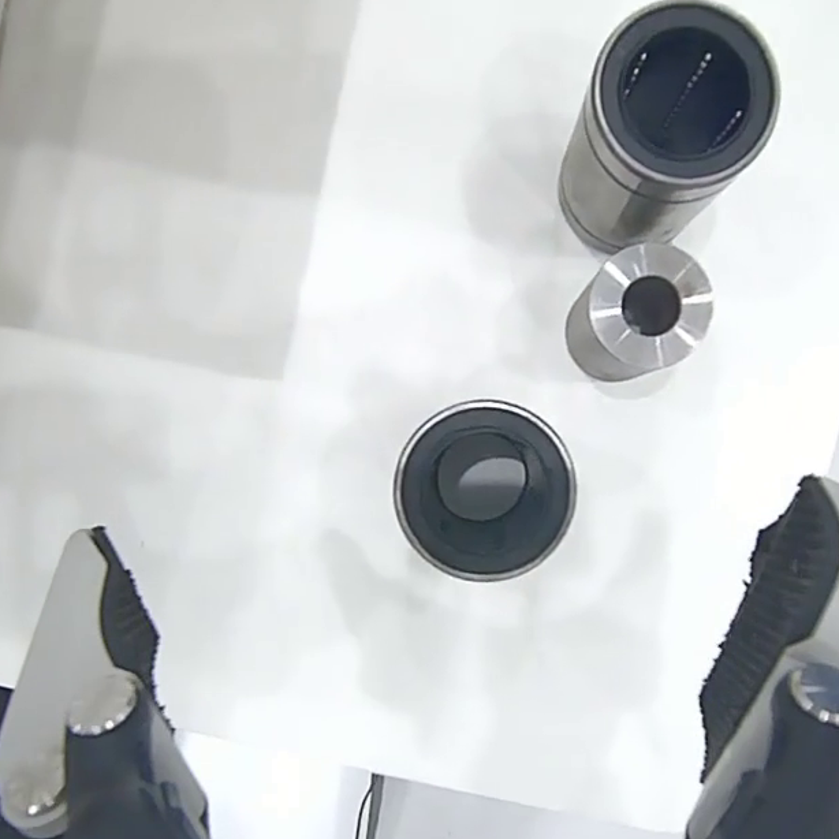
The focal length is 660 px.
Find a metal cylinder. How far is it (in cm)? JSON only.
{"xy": [681, 104], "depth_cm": 20.2}
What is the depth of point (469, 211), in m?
0.241
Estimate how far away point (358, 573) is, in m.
0.253
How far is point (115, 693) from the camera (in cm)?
8.2
